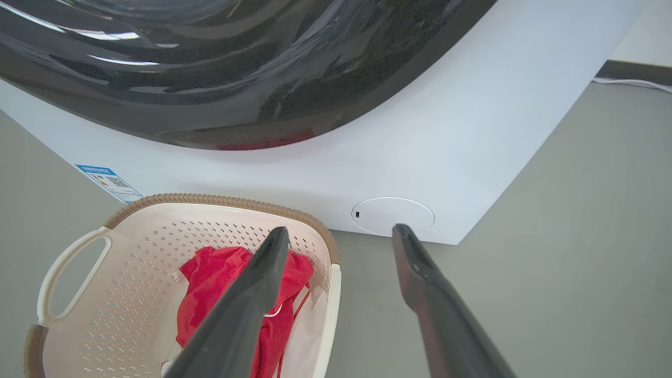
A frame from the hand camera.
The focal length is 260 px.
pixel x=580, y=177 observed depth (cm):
44
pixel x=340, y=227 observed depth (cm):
39
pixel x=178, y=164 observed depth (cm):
32
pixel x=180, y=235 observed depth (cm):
35
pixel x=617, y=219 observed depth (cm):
40
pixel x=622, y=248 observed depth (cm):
37
